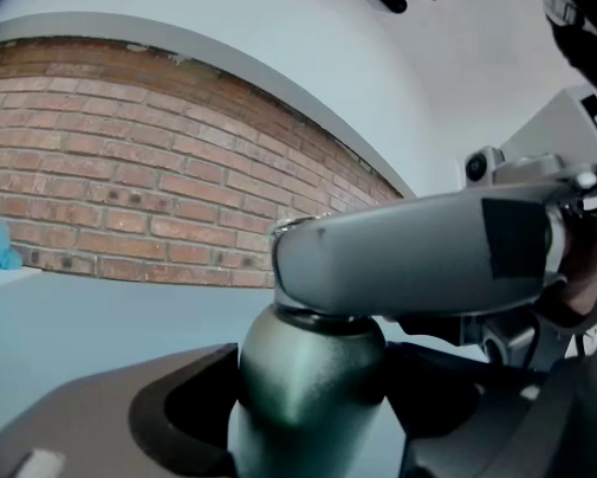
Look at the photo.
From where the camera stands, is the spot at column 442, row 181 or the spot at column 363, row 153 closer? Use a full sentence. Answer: When the spot at column 442, row 181 and the spot at column 363, row 153 are compared by distance to the camera, the closer is the spot at column 363, row 153.
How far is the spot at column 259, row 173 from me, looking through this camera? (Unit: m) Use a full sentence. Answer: As far as I can tell, the spot at column 259, row 173 is 0.561 m from the camera.
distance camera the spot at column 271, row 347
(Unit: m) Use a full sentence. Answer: The spot at column 271, row 347 sits 0.083 m from the camera.
